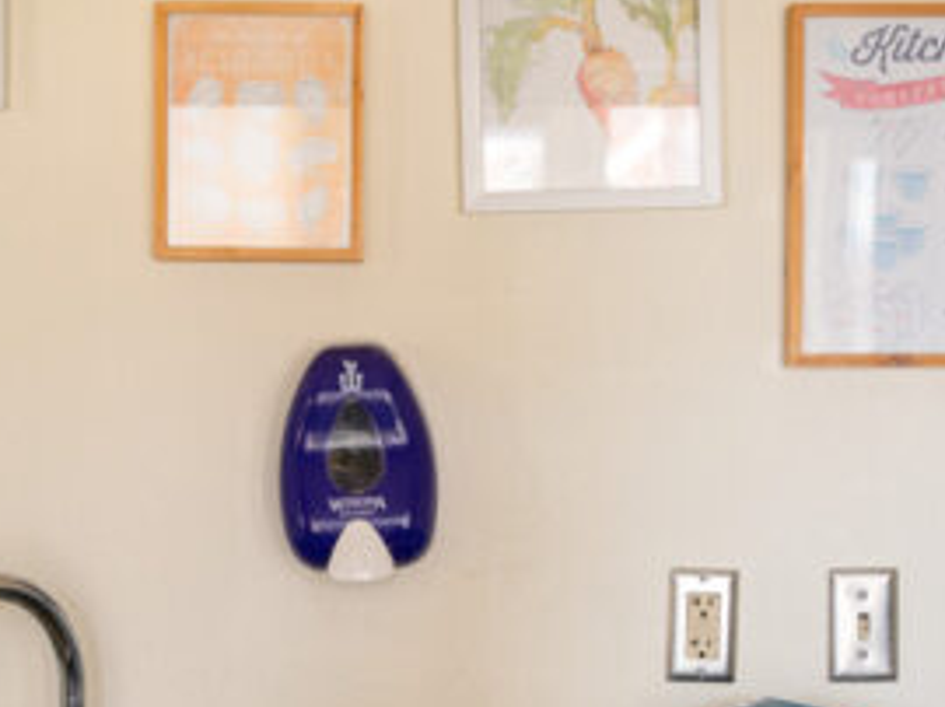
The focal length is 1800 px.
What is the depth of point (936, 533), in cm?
166.2
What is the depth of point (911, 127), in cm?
163.8
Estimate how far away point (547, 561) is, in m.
1.664
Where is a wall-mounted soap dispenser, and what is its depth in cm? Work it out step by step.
Position in the image: (355, 467)
Endpoints: (351, 348), (362, 582)
Apparent size = sqrt((362 - 351)^2 + (582 - 348)^2) = 234 px
Actual size ≈ 21.0 cm
Depth = focal length * actual size / apparent size = 1800 * 21.0 / 234 = 161.5 cm
